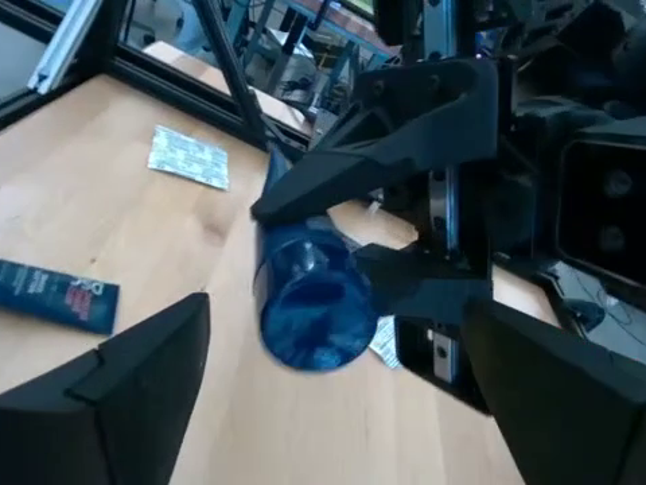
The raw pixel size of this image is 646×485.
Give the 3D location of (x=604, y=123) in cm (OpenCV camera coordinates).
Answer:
(9.7, -4.1, 15.4)

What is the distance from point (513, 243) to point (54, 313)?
0.925ft

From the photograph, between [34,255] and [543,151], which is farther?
[34,255]

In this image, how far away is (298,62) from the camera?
115.24 inches

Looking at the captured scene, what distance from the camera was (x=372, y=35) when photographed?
163.4 cm

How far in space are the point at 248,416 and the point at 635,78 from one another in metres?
0.293

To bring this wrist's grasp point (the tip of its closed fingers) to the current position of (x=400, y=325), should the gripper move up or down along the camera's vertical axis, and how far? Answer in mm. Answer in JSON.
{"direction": "down", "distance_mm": 24}

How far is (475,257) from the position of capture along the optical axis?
0.175 metres

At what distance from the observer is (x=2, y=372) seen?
0.830 ft

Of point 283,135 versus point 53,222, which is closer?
point 53,222

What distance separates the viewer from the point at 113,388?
0.060 meters

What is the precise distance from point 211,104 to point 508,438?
57.2 cm

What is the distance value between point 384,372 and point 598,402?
0.352 meters

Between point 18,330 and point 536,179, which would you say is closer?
point 536,179

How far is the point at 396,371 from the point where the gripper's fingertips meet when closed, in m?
0.329

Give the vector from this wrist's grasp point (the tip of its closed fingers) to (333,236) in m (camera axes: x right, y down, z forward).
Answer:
(-0.002, -0.019, 0.010)

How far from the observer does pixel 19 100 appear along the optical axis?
433 mm

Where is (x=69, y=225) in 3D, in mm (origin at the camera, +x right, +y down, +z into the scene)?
(-212, -14, 353)

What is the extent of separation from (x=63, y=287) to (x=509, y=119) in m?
0.292

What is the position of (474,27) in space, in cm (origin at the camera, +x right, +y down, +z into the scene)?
(5.3, -7.5, 15.4)

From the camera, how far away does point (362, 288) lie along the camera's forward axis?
10.5 centimetres

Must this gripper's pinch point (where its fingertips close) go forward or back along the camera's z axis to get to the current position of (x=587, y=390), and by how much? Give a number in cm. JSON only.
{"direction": "back", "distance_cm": 4.0}

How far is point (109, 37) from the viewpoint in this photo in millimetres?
526

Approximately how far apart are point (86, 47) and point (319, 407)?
496 mm

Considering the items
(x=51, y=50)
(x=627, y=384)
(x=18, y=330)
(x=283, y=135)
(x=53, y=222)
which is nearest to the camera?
(x=627, y=384)

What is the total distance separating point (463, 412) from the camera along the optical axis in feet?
1.375

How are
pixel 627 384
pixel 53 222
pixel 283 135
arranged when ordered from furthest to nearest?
pixel 283 135 → pixel 53 222 → pixel 627 384
